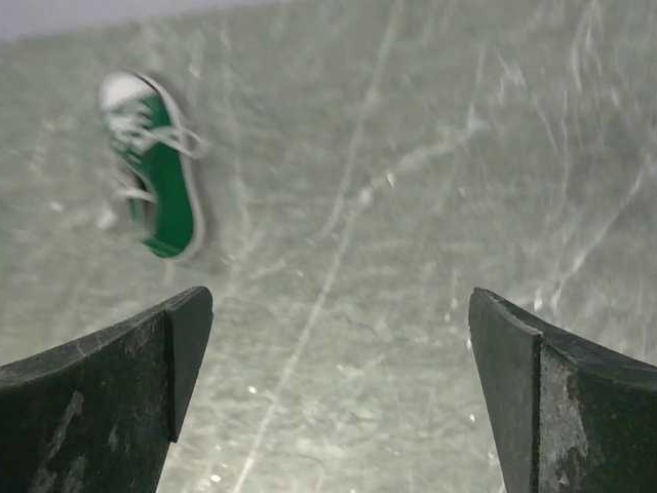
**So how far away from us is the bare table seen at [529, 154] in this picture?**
44.7 cm

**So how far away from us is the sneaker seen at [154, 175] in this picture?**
50.0 cm

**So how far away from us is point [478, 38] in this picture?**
49.0 cm

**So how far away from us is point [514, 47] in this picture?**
47.6 cm

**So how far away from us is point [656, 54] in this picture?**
43.3 cm

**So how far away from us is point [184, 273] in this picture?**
52.4 cm

